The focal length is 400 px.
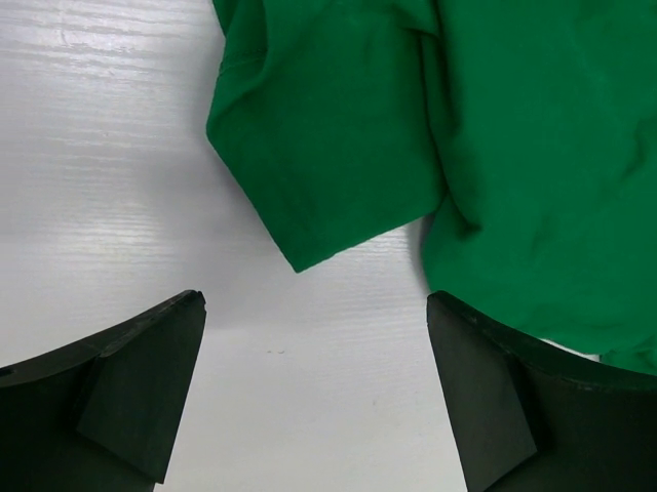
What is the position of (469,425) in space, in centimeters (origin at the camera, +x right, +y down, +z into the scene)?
(3.7, 4.7, 10.7)

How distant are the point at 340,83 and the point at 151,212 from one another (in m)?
0.103

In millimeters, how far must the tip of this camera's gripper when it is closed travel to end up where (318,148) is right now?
69

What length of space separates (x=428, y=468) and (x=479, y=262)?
187mm

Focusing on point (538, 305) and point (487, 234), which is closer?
point (487, 234)

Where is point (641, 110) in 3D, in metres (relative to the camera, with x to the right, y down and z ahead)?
(0.172, -0.079, 0.221)

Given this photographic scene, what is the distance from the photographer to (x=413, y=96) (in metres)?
0.187

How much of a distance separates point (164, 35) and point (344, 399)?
0.221m

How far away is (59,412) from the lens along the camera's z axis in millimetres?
71

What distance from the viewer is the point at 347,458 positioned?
0.924ft

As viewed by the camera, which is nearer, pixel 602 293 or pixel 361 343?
pixel 361 343

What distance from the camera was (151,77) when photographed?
0.162 meters

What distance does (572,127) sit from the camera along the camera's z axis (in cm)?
21.2

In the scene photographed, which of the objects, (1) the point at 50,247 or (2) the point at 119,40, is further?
(1) the point at 50,247

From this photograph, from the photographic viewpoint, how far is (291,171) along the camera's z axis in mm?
178

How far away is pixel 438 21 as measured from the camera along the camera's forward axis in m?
0.172

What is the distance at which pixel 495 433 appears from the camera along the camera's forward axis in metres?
0.090

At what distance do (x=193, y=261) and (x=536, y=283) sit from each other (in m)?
0.203

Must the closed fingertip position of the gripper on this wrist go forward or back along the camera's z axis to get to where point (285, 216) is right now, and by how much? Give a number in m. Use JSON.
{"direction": "forward", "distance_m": 0.033}

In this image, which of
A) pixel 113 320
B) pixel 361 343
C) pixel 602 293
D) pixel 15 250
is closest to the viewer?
pixel 15 250

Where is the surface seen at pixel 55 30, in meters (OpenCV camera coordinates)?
(-0.103, -0.083, 0.149)

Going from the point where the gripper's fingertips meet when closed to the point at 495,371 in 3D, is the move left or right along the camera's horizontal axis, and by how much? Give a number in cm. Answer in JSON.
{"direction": "right", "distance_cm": 4.3}

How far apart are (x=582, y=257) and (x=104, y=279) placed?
0.903 ft

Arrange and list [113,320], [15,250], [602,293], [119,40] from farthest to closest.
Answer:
[602,293]
[113,320]
[15,250]
[119,40]

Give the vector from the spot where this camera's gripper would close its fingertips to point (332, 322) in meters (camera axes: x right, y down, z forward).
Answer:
(0.006, 0.025, 0.084)

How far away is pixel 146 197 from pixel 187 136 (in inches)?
1.31

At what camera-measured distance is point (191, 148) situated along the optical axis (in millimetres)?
177
